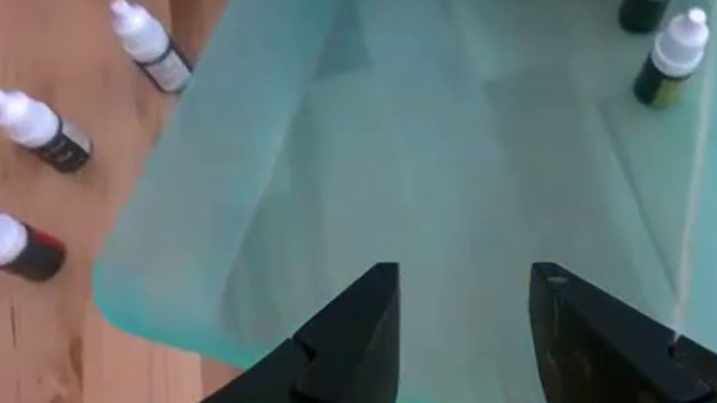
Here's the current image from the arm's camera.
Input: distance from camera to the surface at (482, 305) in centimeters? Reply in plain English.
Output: The surface at (482, 305) lies at roughly 22.2 cm from the camera.
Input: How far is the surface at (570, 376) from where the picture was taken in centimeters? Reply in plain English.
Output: The surface at (570, 376) lies at roughly 8.3 cm from the camera.
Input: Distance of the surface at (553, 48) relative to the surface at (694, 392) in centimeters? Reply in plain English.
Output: The 3D distance between the surface at (694, 392) and the surface at (553, 48) comes to 22.4 cm.
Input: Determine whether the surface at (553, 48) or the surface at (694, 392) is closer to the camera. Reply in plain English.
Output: Comparing the surface at (553, 48) with the surface at (694, 392), the nearer to the camera is the surface at (694, 392).
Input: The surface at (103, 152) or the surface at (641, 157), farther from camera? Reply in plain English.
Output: Given the surface at (103, 152) and the surface at (641, 157), the farther one from the lens is the surface at (103, 152).
